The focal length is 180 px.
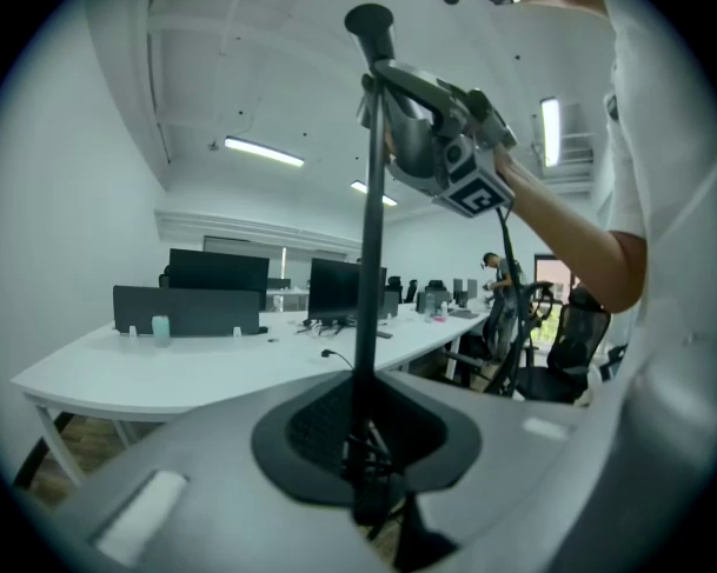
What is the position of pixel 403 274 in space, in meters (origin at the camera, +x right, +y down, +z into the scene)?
(1.143, -0.303, 4.455)

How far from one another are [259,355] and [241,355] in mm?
77

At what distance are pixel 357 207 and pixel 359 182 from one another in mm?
1808

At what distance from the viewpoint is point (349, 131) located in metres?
2.286

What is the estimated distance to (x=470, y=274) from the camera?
3315 millimetres

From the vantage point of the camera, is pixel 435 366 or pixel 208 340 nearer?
pixel 208 340

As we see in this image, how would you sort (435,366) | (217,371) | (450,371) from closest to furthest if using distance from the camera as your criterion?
(217,371) → (450,371) → (435,366)

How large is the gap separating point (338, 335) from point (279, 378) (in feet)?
1.808

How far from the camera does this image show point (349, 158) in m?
2.925

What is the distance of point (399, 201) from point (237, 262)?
4.408 metres

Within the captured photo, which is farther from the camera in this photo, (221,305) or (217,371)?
(221,305)

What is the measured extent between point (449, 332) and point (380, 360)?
2.428ft

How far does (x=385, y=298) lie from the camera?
1.476 meters

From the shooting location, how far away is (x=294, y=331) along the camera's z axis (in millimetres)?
1084

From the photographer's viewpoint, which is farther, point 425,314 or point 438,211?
point 438,211

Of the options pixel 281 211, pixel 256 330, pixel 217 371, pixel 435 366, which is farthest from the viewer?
pixel 281 211

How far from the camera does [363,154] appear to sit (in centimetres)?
282.8

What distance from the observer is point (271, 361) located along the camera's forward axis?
0.646m

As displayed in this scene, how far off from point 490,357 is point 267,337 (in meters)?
2.042

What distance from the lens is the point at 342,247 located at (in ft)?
14.954

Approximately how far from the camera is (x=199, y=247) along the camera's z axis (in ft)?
9.040

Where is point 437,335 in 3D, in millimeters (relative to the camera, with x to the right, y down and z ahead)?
(535, 336, 1125)

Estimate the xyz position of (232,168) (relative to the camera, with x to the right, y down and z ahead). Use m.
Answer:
(-2.521, -2.369, 2.728)
